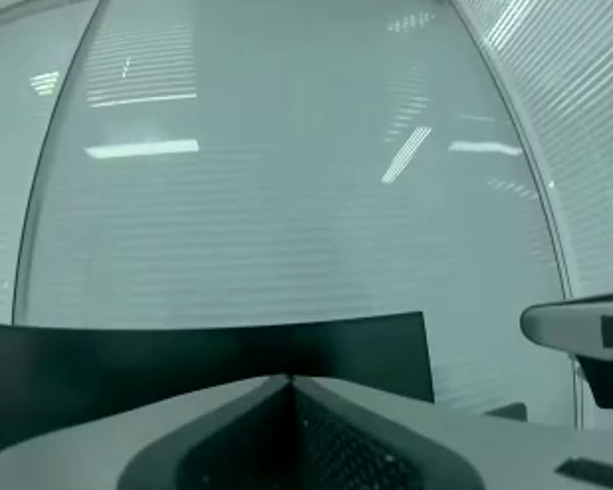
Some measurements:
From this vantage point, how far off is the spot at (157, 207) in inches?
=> 21.7
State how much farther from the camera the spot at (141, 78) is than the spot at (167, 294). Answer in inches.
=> 4.1
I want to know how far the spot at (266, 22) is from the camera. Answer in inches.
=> 27.7
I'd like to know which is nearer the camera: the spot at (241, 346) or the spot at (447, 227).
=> spot at (241, 346)
